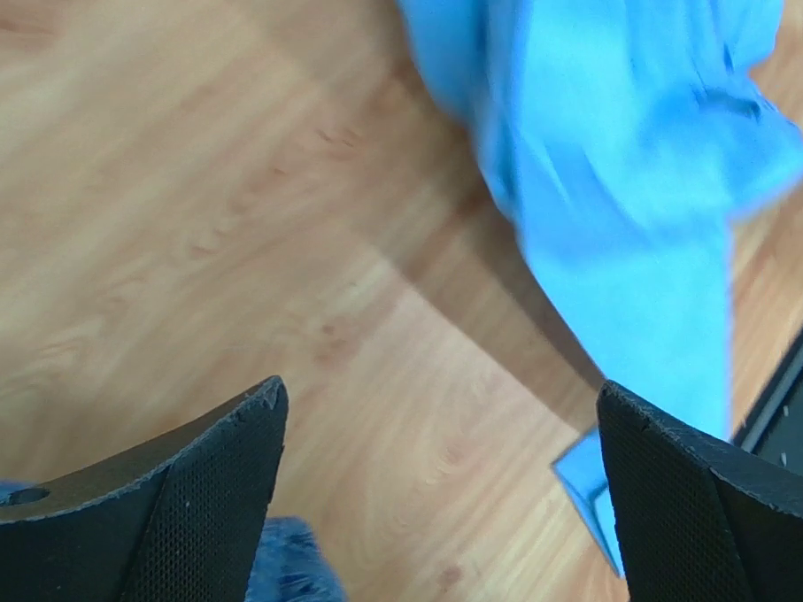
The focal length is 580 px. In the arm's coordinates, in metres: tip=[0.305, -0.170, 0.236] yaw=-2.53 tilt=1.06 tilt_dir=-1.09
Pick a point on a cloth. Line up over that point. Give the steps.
Cloth: at (637, 147)
Going straight down, the gripper lands at: (363, 413)
Gap right in the picture ≈ 0.152 m
Gap up in the picture ≈ 0.159 m
Picture right, in the arm's axes = (cos(yaw), sin(yaw)) = (cos(-2.53), sin(-2.53)) = (-0.819, -0.574)
Picture up, in the arm's axes = (-sin(yaw), cos(yaw)) = (0.574, -0.819)
Move = gap right × picture right + gap up × picture up = 0.152 × (-0.819, -0.574) + 0.159 × (0.574, -0.819) = (-0.033, -0.217) m
Target = tip + move = (0.305, -0.170) + (-0.033, -0.217) = (0.272, -0.387) m
Distance to move = √((-0.033)² + (-0.217)²) = 0.219 m
Lined up already (within 0.02 m)? 0.219 ≥ 0.02, so no
